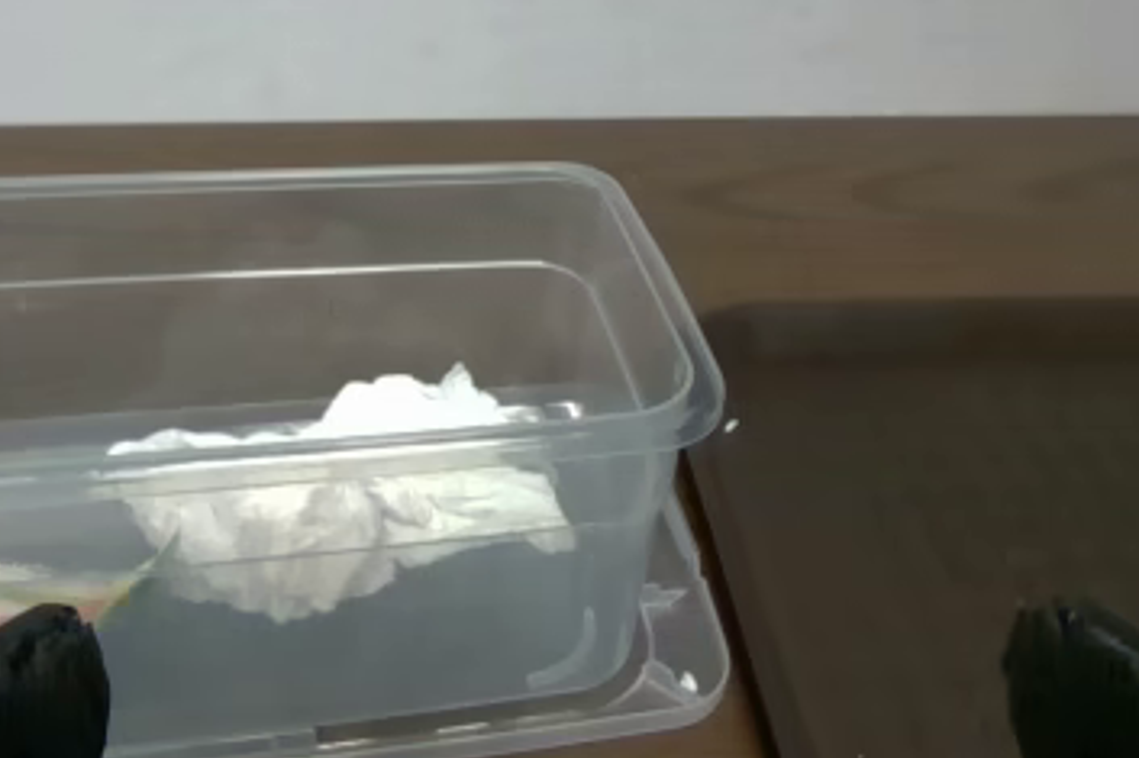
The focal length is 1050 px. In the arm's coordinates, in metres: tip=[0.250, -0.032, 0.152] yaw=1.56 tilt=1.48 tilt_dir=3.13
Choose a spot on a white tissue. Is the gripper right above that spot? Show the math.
White tissue: pixel (279, 546)
Where the gripper would land: below the image
Gap right in the image ≈ -0.053 m
Gap up in the image ≈ 0.101 m
Image right, in the arm's axes = (cos(yaw), sin(yaw)) = (cos(1.56), sin(1.56)) = (0.011, 1.000)
Image up, in the arm's axes = (-sin(yaw), cos(yaw)) = (-1.000, 0.011)
Move = gap right * image right + gap up * image up = -0.053 * (0.011, 1.000) + 0.101 * (-1.000, 0.011) = (-0.102, -0.052) m
Goal = tip + move = (0.250, -0.032) + (-0.102, -0.052) = (0.148, -0.084) m
Distance to move = sqrt((-0.102)^2 + (-0.052)^2) = 0.114 m
Lined up (within 0.02 m)? 0.114 >= 0.02, so no
